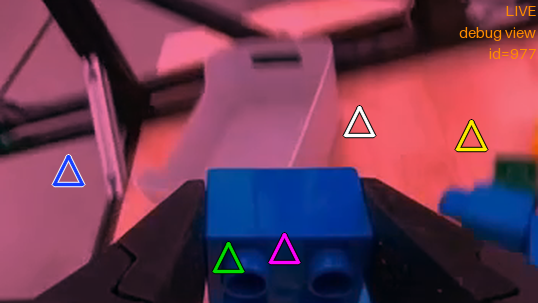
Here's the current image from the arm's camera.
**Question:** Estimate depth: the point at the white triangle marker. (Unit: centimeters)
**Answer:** 49.7 cm

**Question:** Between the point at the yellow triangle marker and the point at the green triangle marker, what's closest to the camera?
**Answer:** The point at the green triangle marker

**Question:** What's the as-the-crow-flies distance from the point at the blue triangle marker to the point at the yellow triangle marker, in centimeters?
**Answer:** 186.6 cm

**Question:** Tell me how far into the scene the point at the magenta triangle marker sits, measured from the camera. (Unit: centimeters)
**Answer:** 9.1 cm

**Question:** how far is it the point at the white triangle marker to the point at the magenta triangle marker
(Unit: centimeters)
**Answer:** 41.7 cm

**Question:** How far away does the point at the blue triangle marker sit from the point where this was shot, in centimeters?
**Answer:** 200.7 cm

